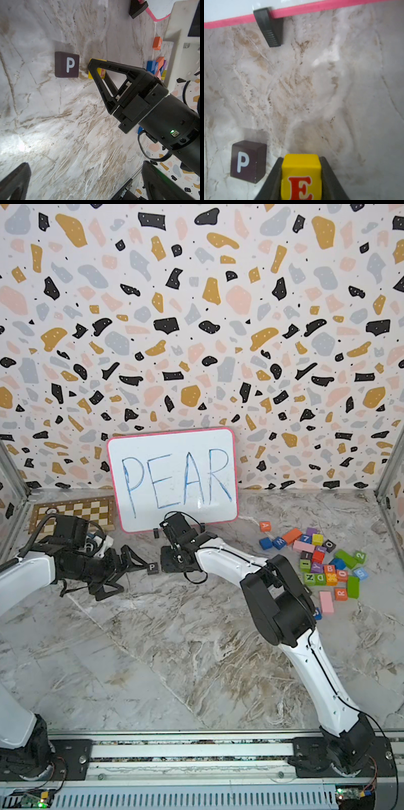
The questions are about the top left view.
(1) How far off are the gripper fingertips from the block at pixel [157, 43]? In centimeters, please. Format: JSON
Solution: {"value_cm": 39.8}
